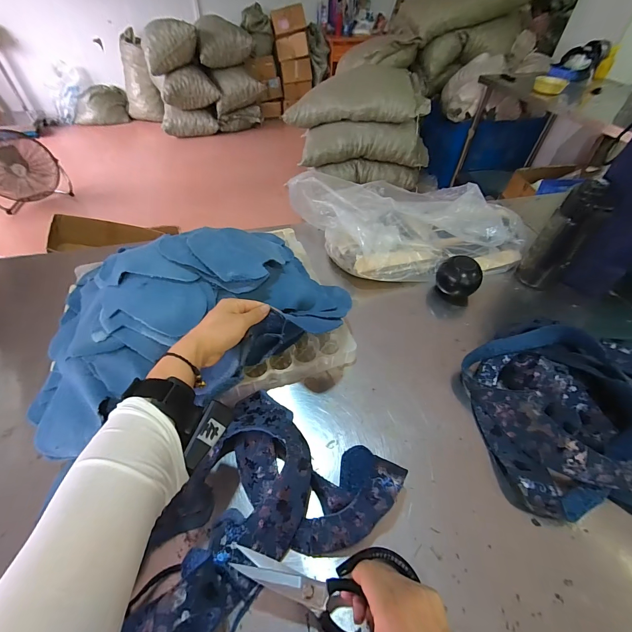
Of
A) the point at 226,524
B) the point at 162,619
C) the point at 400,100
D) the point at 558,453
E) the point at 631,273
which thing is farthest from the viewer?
the point at 400,100

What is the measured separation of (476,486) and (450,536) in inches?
2.91

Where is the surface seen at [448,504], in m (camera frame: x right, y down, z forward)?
(0.162, 0.230, 0.376)

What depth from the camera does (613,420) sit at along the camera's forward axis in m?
0.419

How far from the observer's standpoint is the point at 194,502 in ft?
1.189

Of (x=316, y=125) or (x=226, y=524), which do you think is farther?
(x=316, y=125)

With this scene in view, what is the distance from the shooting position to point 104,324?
0.396m

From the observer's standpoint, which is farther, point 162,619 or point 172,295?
point 172,295

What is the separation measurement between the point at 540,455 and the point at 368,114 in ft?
7.948

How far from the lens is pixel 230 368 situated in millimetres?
403

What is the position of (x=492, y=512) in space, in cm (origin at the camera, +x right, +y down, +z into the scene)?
(21.4, 23.8, 37.2)

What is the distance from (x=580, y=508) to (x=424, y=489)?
184 mm

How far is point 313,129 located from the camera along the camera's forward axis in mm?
2380

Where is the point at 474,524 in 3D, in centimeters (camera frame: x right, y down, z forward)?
(18.8, 24.6, 36.3)

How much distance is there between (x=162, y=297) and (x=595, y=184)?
0.721m

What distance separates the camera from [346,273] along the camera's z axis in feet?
2.177

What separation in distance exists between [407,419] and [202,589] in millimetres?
308

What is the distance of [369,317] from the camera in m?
0.597

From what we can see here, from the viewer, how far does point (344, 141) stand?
7.574ft

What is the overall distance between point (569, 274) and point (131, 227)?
2.101 meters

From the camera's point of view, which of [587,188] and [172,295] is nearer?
[172,295]

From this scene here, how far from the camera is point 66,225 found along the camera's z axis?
1.652 metres

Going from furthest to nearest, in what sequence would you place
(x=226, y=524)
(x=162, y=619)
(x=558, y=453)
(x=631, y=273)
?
(x=631, y=273) → (x=558, y=453) → (x=226, y=524) → (x=162, y=619)
